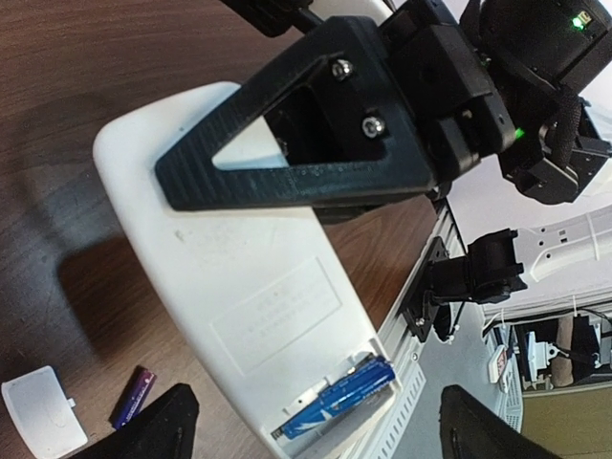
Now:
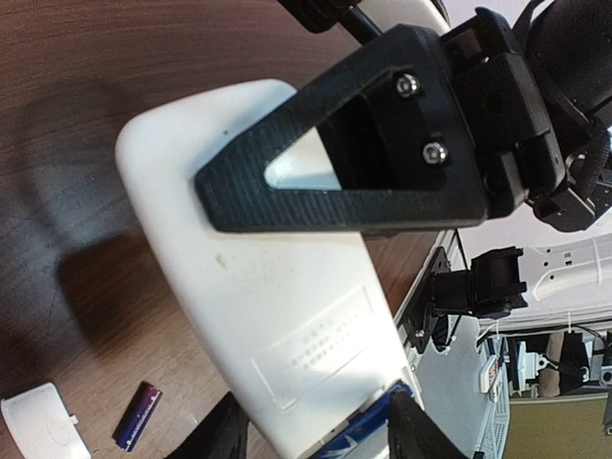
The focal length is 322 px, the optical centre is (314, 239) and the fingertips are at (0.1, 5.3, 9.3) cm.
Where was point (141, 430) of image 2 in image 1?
[135, 413]
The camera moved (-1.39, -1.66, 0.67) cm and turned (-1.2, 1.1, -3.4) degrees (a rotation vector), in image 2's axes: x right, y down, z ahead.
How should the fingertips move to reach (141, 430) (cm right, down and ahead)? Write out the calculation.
Match in image 1: (135, 413)
Lens distortion: too large to triangulate
Depth by eye ≈ 14.1 cm
Right of the camera ≈ -9.7 cm
Down from the camera ≈ 10.7 cm
Offset = (right, down, depth) - fingertips = (-9.7, 10.7, 14.1) - (0.1, 5.3, 9.3) = (-9.8, 5.4, 4.8) cm
Between the fingers? no
